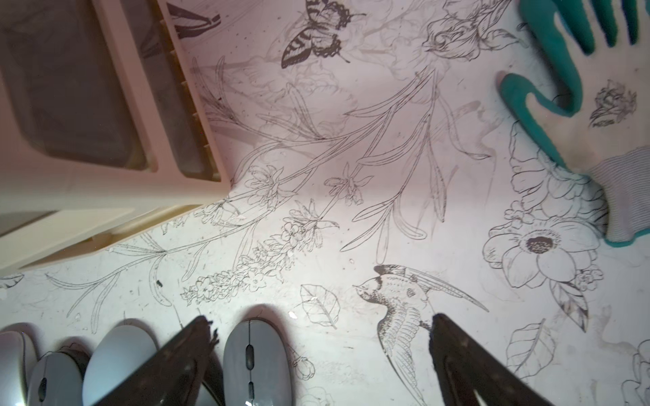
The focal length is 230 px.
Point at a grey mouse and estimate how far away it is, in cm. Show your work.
Location: (256, 364)
Edge pixels: (223, 364), (288, 361)
Size in pixels = √((288 - 223)² + (364 - 361)²) = 65 px
Physical size ≈ 5.9 cm
Distance = focal length · physical size / size in pixels = 230 · 5.9 / 65 = 20.9 cm
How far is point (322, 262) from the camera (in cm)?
22.4
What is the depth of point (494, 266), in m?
0.214
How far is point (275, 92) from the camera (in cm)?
22.7
